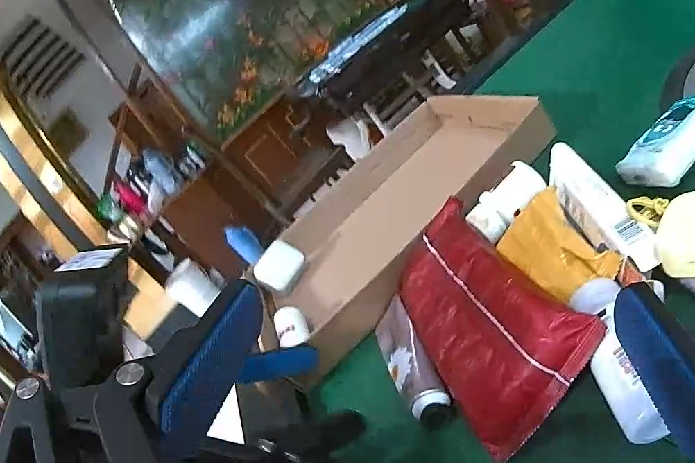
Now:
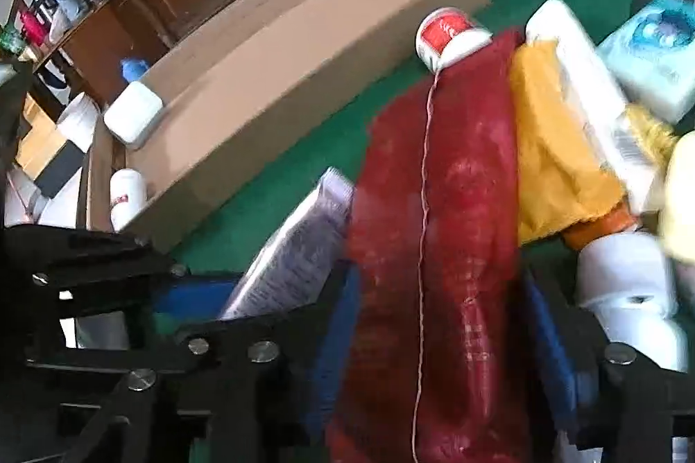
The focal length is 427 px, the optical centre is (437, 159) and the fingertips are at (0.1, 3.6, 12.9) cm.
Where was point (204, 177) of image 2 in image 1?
[360, 306]
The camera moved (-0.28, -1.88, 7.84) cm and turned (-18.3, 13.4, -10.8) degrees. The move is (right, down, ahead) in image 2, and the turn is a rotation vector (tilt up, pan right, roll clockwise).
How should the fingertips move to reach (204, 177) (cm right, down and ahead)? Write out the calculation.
Same point in image 1: (360, 306)
Lens distortion: too large to triangulate
Estimated depth ≈ 19.9 cm
Right of the camera ≈ -12.2 cm
Down from the camera ≈ 0.9 cm
From the fingertips = (right, down, depth) − fingertips = (-12.2, 0.9, 19.9) − (0.1, 3.6, 12.9) = (-12.3, -2.7, 7.0) cm
Between the fingers? no
